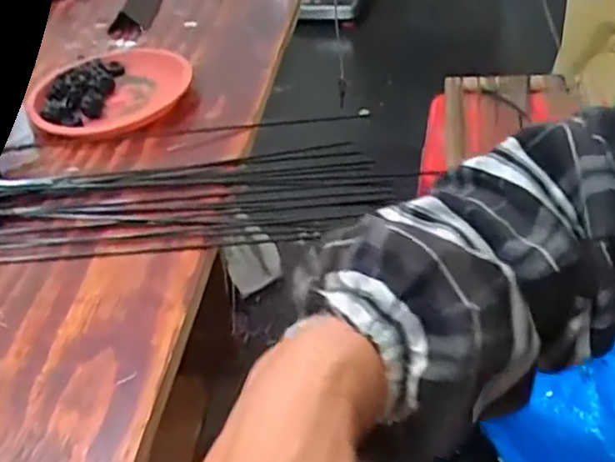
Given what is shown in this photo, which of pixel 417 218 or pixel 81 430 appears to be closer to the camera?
pixel 417 218

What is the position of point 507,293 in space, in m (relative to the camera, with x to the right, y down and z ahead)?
(0.072, 0.022, 0.230)

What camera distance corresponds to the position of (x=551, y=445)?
77.4 centimetres

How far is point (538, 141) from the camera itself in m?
0.281

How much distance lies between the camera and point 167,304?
0.416m

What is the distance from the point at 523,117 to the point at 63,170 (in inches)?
28.25

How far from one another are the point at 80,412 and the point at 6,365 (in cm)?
6.5

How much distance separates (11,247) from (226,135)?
19.3cm

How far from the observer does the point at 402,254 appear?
0.232 metres

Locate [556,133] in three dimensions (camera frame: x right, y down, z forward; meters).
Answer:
(0.108, -0.043, 0.280)

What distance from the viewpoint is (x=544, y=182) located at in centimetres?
27.7

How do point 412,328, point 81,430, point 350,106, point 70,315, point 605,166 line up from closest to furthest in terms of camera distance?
1. point 412,328
2. point 605,166
3. point 81,430
4. point 70,315
5. point 350,106

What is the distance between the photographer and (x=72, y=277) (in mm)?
444

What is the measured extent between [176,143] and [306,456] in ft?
1.343

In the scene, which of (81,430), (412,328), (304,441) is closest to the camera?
(304,441)

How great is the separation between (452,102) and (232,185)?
0.656 meters

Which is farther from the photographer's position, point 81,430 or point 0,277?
point 0,277

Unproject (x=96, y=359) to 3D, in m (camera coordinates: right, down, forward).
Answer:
(-0.127, 0.077, 0.389)

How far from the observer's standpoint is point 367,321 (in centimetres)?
22.8

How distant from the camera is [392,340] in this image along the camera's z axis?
0.228 meters

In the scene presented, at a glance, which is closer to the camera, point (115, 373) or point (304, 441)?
point (304, 441)

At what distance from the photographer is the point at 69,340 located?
1.316 feet

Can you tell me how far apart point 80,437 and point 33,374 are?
0.190 feet
